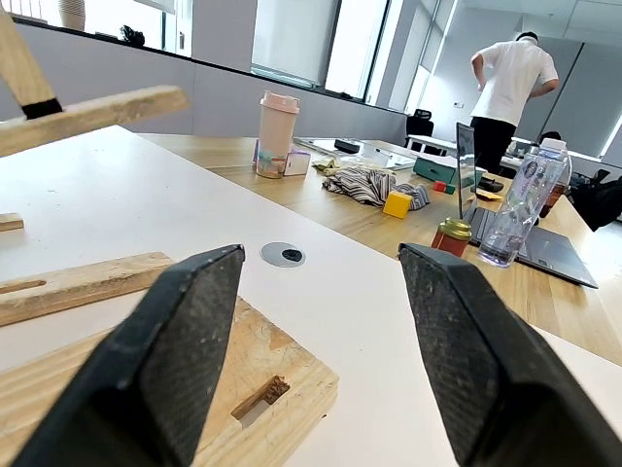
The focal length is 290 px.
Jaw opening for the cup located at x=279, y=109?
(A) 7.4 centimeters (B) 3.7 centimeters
(A)

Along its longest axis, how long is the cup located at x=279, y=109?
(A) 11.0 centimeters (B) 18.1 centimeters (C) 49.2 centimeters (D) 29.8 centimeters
(B)

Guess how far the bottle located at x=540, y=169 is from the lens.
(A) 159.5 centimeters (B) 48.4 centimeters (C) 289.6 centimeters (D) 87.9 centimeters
(B)

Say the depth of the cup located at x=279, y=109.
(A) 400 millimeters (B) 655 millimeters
(B)

